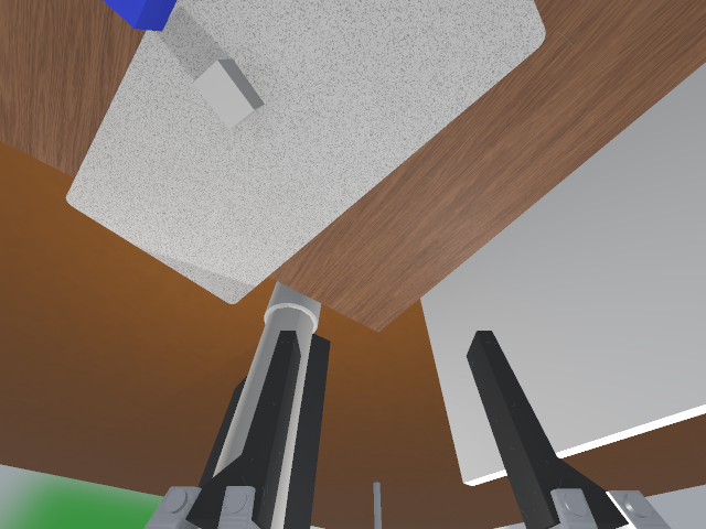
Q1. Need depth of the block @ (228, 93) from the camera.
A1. approx. 261 millimetres

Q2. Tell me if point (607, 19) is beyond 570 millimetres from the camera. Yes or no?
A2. no

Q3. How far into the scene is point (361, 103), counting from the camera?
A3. approx. 295 millimetres

